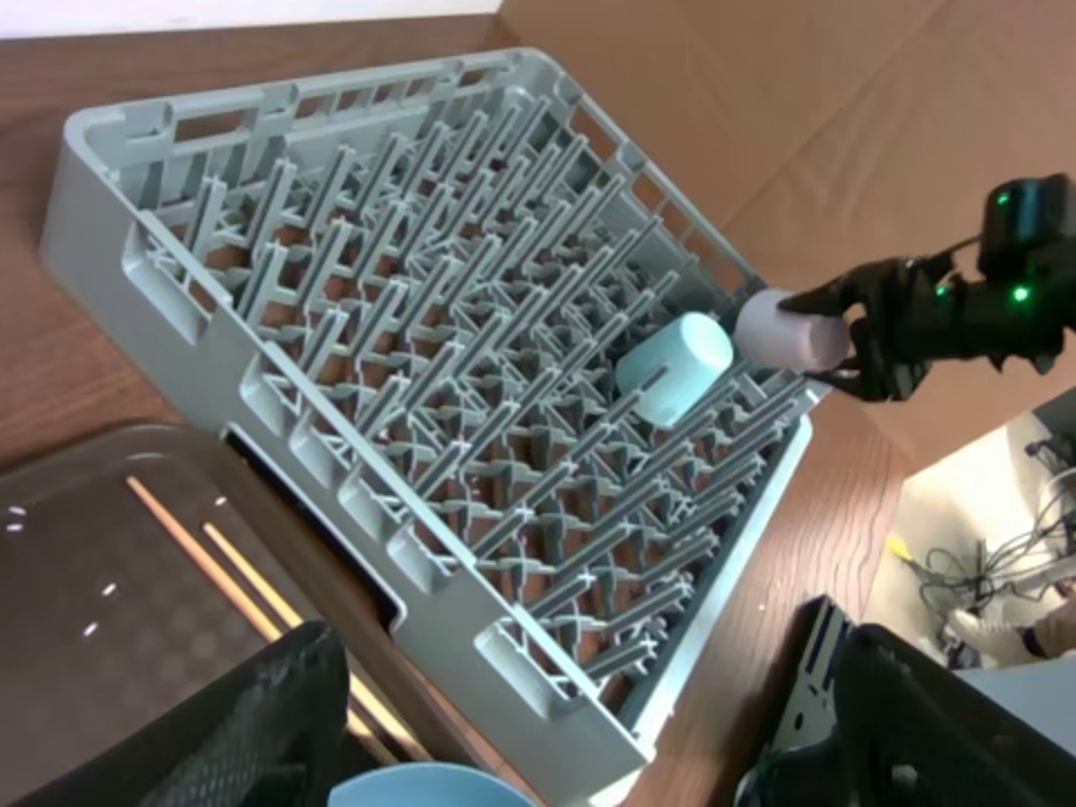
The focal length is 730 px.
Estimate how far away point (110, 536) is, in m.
0.37
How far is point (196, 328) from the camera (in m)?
0.40
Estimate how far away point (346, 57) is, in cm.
71.2
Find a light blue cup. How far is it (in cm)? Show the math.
Location: (689, 348)
Opposite edges: (648, 339), (702, 393)
Size in the image = √((702 - 648)² + (393 - 339)²) = 76 px
Physical size ≈ 6.4 cm
Distance from the camera = focal length × physical size / size in the image = 730 × 6.4 / 76 = 61.5 cm
